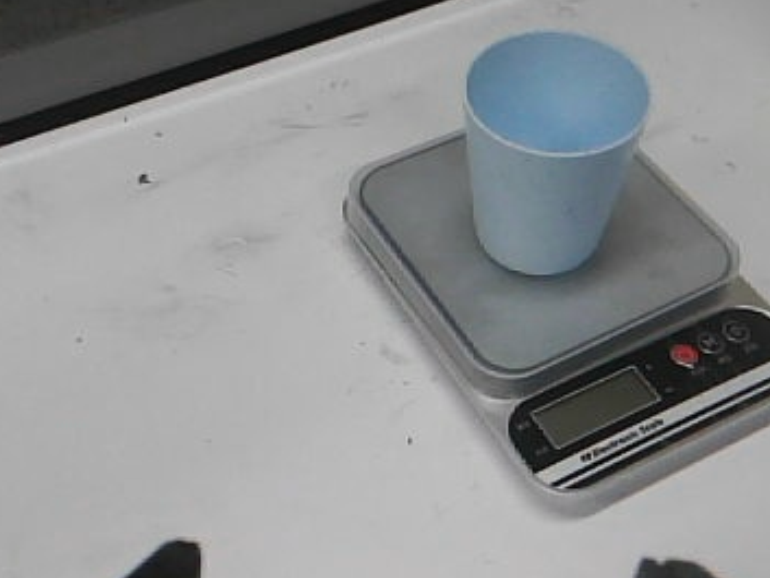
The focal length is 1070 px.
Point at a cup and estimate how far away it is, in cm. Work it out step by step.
Position in the image: (557, 105)
Edges: (557, 31), (557, 273)
Apparent size = 273 - 31 = 242 px
Actual size ≈ 10.1 cm
Distance from the camera = focal length * actual size / apparent size = 1070 * 10.1 / 242 = 44.7 cm
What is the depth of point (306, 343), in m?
0.501
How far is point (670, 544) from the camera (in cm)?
44.1
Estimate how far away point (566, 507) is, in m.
0.450
